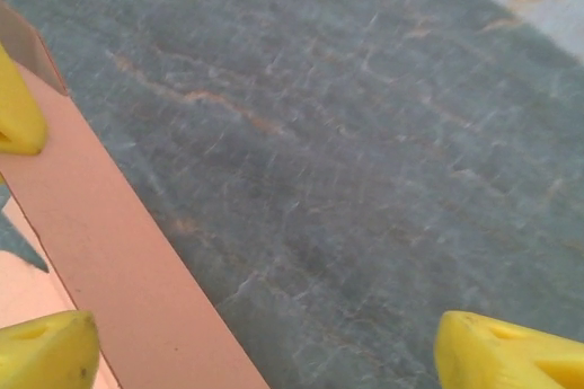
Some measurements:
Input: The cardboard strip at <192, 386>, left or right of the fingertips, and how much?
Output: 2.0 cm to the left to line up with the cardboard strip at <192, 386>.
Input: What depth would a depth sensor at the camera report for the cardboard strip at <192, 386>?
Output: Maybe 11.5 cm.
